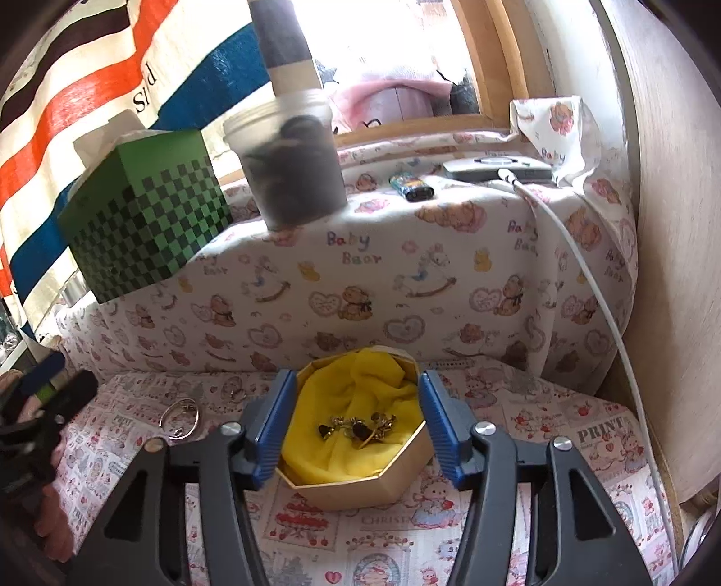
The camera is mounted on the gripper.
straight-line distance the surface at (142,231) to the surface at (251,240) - 10.3 cm
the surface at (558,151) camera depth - 18.1 cm
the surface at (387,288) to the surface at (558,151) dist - 21.7 cm
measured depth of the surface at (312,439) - 18.5 cm
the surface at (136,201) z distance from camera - 16.0 cm
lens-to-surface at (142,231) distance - 17.7 cm
